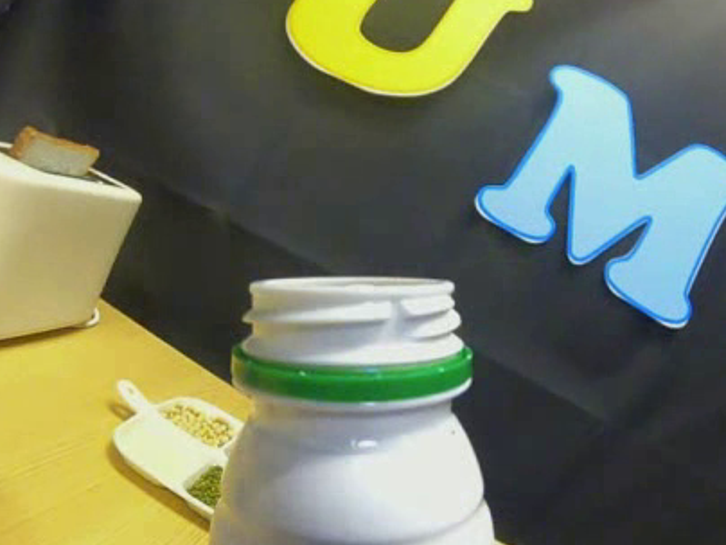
the point at (304,227) z-depth	74.1 centimeters.
the point at (155,67) depth estimate	76.2 centimeters.
the point at (74,531) distance to camera	25.2 centimeters.
